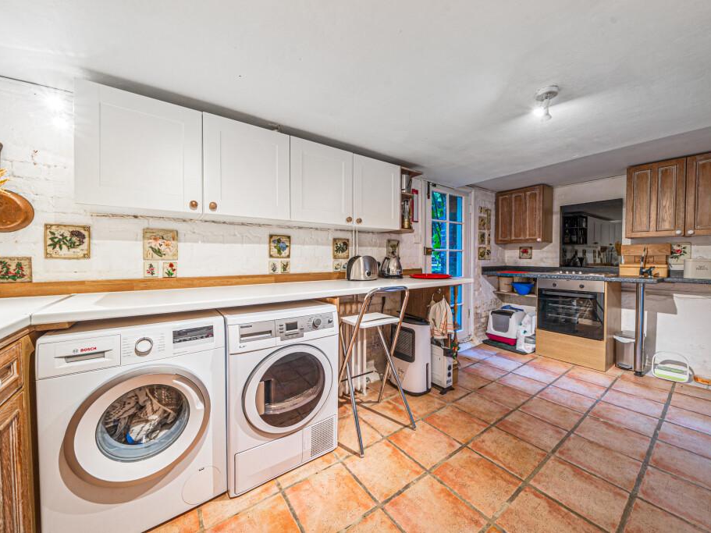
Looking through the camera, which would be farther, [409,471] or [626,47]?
[409,471]

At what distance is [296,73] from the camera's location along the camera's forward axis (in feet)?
4.96

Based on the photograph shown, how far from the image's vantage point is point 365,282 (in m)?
2.50

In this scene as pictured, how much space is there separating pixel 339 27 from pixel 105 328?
64.9 inches

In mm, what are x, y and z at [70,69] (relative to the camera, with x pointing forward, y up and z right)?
(1463, 1001, -1443)

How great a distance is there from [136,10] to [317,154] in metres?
1.21

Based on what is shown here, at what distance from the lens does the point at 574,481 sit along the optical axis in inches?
61.7

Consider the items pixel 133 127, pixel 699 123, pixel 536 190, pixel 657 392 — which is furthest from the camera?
pixel 536 190

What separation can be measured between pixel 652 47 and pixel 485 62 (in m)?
0.71

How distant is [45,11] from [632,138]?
3.60 meters

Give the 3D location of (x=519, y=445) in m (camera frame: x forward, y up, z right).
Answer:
(1.86, -1.18, 1.08)

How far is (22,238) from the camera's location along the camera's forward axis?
61.6 inches

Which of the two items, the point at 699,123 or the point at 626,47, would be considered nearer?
the point at 626,47

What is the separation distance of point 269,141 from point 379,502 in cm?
223

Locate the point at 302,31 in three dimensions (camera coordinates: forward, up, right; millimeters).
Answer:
(1236, 1017, -229)

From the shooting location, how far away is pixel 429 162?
284 centimetres

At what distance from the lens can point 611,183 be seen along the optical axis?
3.44m

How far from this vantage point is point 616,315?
10.7 feet

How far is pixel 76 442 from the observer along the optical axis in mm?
1154

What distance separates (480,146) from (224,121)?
2.00 meters

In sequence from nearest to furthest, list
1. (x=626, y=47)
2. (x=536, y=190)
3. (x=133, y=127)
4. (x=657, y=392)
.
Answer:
(x=626, y=47) → (x=133, y=127) → (x=657, y=392) → (x=536, y=190)

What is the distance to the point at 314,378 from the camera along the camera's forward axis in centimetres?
177
